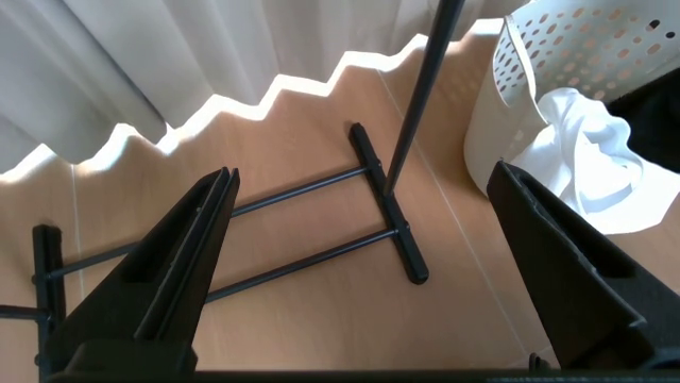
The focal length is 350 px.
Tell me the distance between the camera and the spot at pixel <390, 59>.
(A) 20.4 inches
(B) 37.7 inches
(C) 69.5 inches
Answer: (B) 37.7 inches
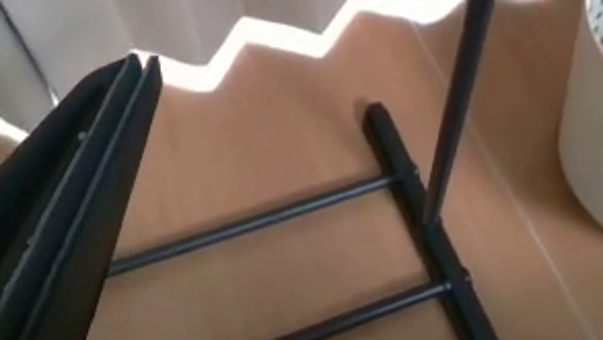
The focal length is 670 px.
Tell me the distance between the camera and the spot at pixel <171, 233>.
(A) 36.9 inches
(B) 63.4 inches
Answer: (A) 36.9 inches
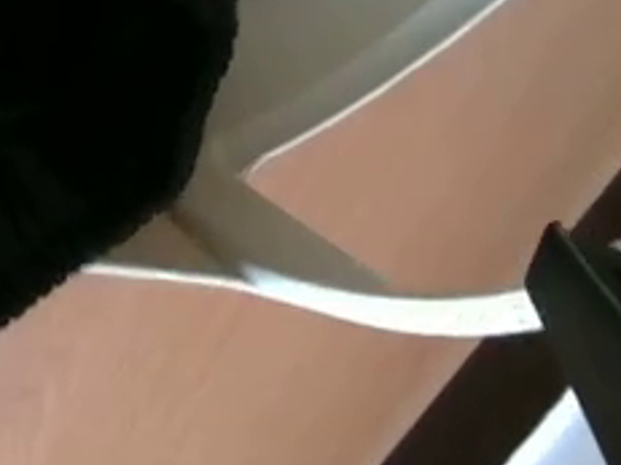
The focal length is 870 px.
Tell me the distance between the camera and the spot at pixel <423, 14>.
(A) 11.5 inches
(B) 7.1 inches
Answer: (A) 11.5 inches
